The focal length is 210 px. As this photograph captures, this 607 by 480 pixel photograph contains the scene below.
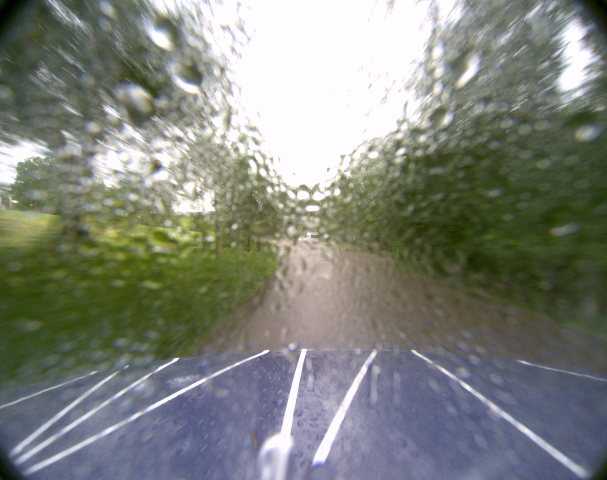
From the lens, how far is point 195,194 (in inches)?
365

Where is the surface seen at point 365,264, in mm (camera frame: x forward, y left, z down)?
(13173, -3779, 1356)

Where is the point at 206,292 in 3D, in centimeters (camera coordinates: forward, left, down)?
(565, 259, 133)

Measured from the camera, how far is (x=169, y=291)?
5.17m

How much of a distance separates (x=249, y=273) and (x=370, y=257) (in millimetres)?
12304

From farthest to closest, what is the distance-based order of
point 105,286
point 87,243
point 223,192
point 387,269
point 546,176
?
point 223,192
point 387,269
point 87,243
point 105,286
point 546,176

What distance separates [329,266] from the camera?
1244cm

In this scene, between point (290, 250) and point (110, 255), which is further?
point (290, 250)

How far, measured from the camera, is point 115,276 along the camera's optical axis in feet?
16.4

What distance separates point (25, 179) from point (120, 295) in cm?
327

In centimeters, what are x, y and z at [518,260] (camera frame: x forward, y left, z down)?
(372, -372, 32)

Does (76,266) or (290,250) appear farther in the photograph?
(290,250)

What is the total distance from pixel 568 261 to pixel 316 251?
20557mm

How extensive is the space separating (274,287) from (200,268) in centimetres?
274

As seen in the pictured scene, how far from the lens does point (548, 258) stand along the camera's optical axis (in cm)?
337

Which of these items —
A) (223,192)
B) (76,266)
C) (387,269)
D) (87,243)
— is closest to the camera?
(76,266)

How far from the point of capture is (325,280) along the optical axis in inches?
335

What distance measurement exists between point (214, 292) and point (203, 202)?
5.08m

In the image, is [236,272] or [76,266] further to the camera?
[236,272]

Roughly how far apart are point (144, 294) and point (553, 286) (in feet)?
33.6

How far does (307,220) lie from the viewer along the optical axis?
74599mm

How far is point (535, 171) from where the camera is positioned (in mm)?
3747

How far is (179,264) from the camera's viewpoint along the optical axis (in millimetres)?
8185
